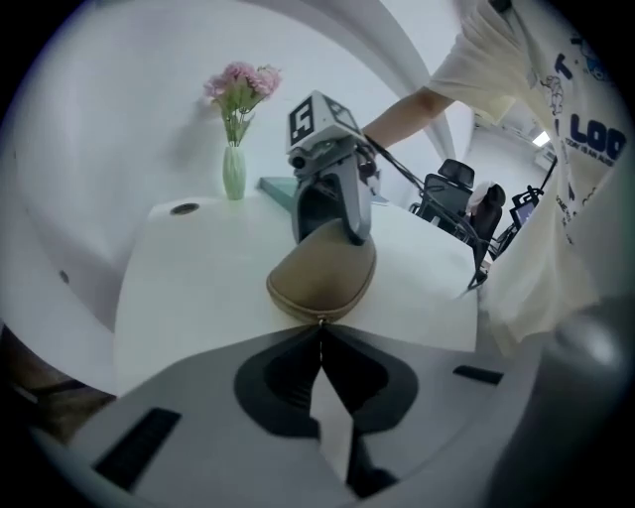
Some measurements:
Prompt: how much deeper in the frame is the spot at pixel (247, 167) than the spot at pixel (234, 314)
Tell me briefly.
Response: Roughly 0.234 m farther from the camera.

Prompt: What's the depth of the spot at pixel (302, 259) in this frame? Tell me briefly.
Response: Estimated at 0.128 m.

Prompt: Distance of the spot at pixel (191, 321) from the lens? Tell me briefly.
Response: It's roughly 0.106 m from the lens.

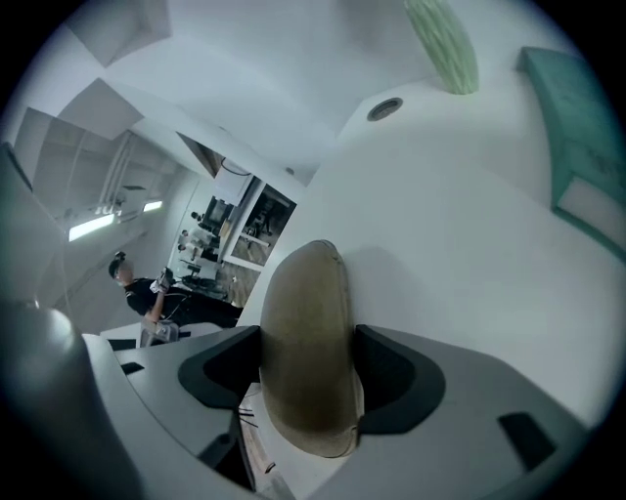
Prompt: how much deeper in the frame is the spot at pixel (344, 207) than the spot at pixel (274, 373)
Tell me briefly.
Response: Roughly 0.101 m farther from the camera.

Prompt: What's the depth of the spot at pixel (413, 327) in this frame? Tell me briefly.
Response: Estimated at 0.082 m.

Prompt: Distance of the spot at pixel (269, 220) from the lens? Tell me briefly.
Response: It's roughly 2.481 m from the lens.

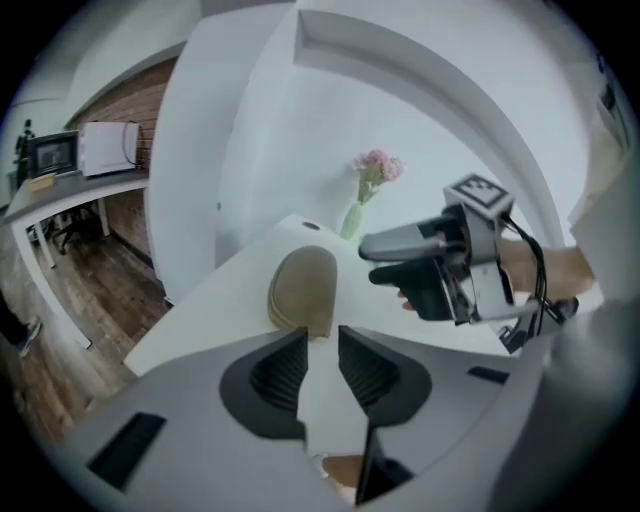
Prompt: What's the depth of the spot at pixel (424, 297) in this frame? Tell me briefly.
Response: Estimated at 0.161 m.

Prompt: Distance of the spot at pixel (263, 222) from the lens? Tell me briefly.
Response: It's roughly 0.595 m from the lens.

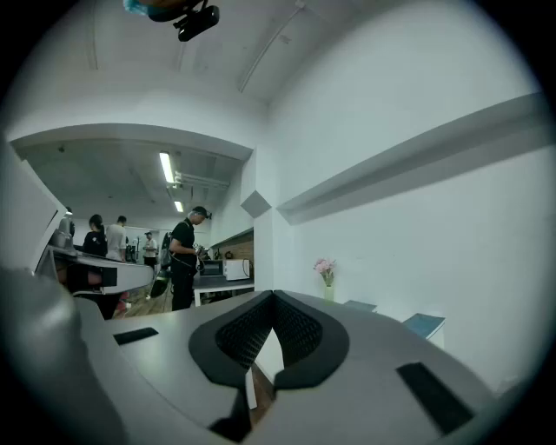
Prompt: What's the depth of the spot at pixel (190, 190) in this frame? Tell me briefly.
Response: Estimated at 3.355 m.

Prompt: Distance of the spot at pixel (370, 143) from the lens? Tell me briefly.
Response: It's roughly 0.450 m from the lens.

